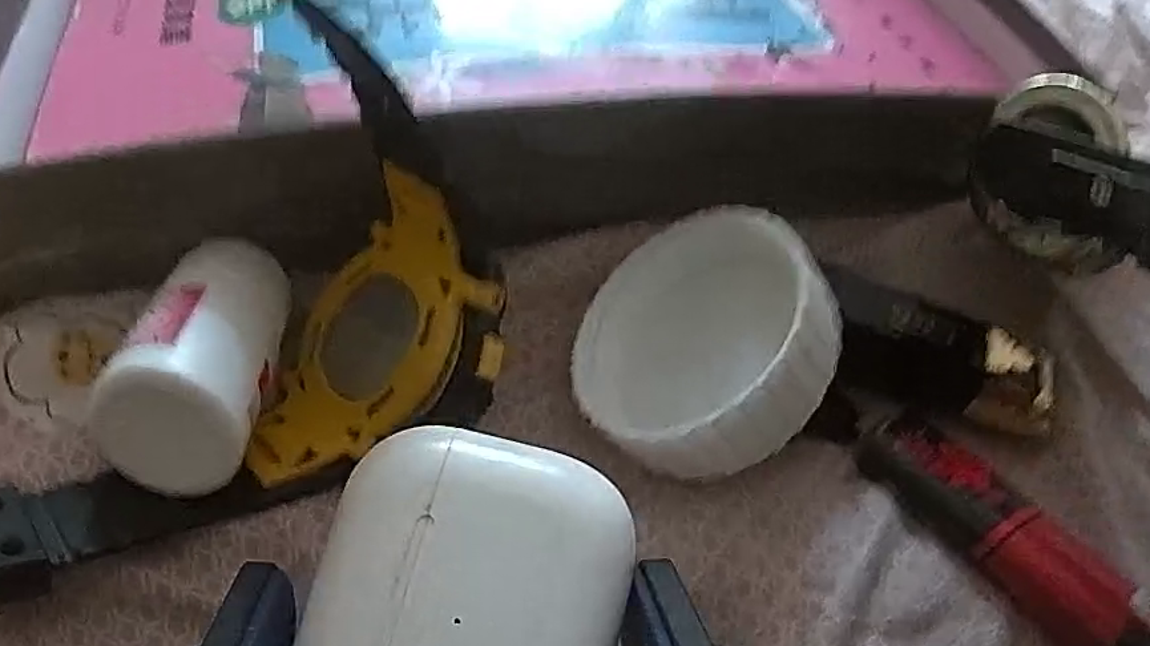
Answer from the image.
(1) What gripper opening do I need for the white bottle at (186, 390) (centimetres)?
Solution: 2.5 centimetres
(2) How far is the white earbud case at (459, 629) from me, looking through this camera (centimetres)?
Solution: 10.1 centimetres
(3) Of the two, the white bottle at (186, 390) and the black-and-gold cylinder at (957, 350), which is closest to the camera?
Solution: the white bottle
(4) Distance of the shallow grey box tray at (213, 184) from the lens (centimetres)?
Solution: 14.6 centimetres
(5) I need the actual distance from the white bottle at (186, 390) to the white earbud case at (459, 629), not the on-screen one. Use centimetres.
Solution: 5.5 centimetres
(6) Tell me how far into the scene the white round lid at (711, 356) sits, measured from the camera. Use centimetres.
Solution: 14.0 centimetres
